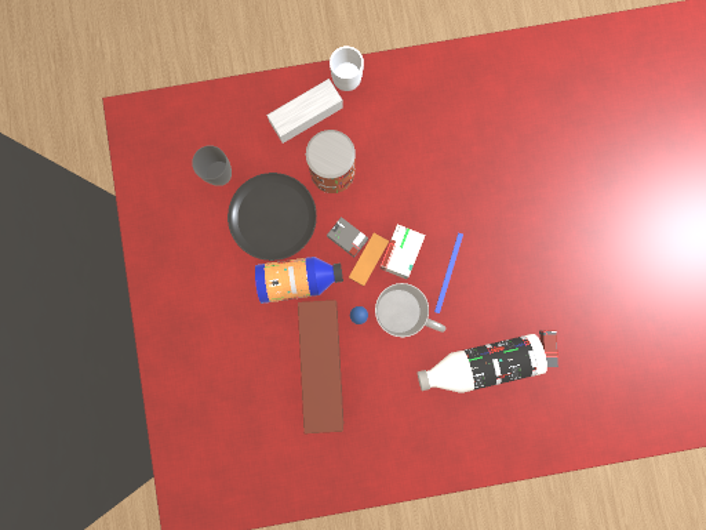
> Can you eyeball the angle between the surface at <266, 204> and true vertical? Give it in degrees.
90°
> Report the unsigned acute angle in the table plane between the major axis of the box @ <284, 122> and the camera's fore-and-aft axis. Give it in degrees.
58°
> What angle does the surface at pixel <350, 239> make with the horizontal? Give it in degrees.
1°
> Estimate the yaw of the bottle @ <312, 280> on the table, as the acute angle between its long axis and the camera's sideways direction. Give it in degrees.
8°
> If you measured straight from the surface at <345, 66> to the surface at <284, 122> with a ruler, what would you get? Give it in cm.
14.7 centimeters
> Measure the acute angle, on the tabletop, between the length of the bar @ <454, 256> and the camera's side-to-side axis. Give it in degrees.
72°
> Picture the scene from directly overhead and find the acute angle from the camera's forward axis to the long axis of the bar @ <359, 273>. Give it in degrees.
28°
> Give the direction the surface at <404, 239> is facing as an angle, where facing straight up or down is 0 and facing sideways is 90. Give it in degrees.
0°
